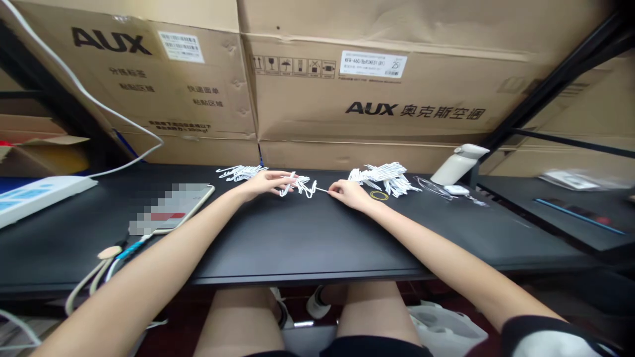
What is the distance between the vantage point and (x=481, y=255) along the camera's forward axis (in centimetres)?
30.5

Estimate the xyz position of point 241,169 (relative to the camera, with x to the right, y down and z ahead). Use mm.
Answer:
(-215, -36, 444)

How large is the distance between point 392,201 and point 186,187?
53.2cm

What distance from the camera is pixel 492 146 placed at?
1.638 ft

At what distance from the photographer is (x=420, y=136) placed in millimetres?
478

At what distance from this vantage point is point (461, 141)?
1.637 ft

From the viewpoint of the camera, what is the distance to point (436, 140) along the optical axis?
49.2cm

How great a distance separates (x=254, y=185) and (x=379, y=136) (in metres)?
0.398

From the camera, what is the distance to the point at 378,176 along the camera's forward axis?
431 millimetres

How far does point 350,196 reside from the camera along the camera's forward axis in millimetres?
346

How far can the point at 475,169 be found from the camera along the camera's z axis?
55.3 cm

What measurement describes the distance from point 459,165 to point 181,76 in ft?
2.566

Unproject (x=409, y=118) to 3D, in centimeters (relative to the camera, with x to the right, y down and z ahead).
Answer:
(25.5, -22.1, 43.0)

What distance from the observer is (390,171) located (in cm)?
44.1

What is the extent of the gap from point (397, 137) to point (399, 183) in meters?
0.185

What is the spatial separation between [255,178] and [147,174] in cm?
37.6

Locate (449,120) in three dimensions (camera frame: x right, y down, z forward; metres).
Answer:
(0.376, -0.220, 0.442)
